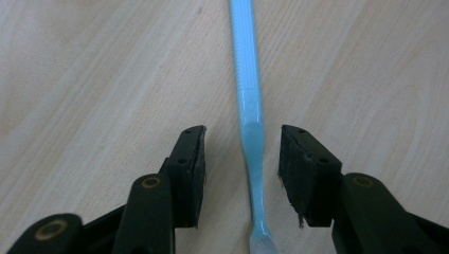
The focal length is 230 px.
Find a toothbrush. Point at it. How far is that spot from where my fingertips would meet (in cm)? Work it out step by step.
Where the fingertips would meet: pixel (244, 142), depth ≈ 11.4 cm
Toothbrush: pixel (251, 134), depth ≈ 12.0 cm
Ahead = object depth - fingertip depth = 12.0 - 11.4 = 0.6 cm
Right of the fingertips ≈ 0.4 cm
Down from the fingertips ≈ -0.3 cm
Total distance = √(ahead² + right² + down²) = √(0.6² + 0.4² + (-0.3)²) = 0.8 cm
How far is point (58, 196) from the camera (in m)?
0.12
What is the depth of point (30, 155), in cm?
12.0
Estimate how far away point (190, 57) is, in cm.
12.6
